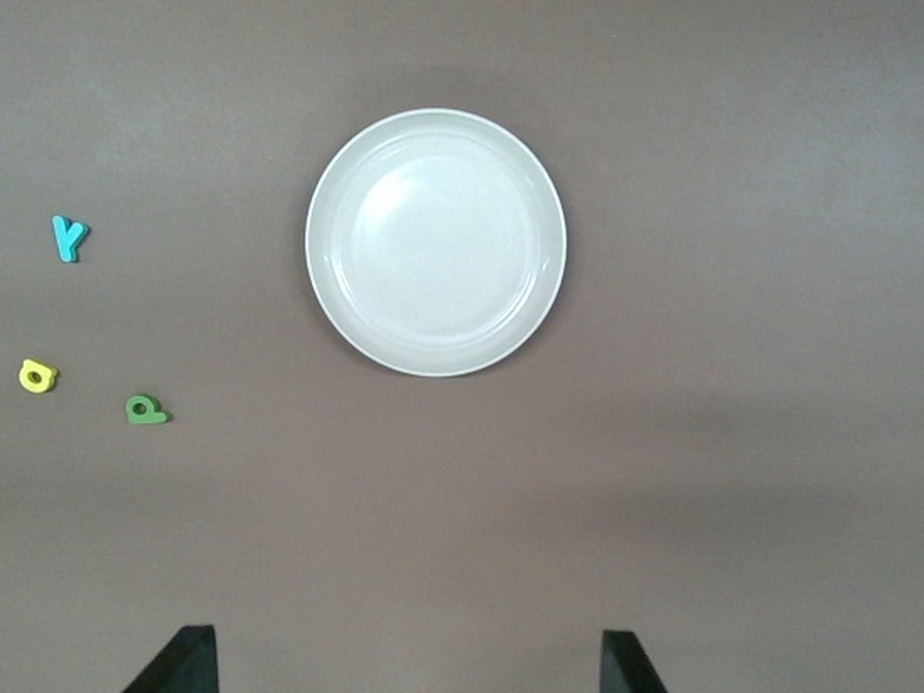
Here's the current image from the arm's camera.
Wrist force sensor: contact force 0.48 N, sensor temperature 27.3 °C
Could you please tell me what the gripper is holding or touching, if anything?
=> The gripper does not appear to be holding or touching anything.
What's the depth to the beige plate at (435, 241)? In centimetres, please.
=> 51 cm
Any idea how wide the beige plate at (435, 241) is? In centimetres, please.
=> 20 cm
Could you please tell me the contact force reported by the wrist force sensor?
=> 0.48 N
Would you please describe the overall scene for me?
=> A round, whitish plate sits on a plain grey-brown surface, seen from above. Three small letter-shaped pieces in blue, yellow and green lie to its left. Two dark gripper fingers show at the bottom edge of the photo.
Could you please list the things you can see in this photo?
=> A plate, three colourful letters, and two dark gripper fingers.
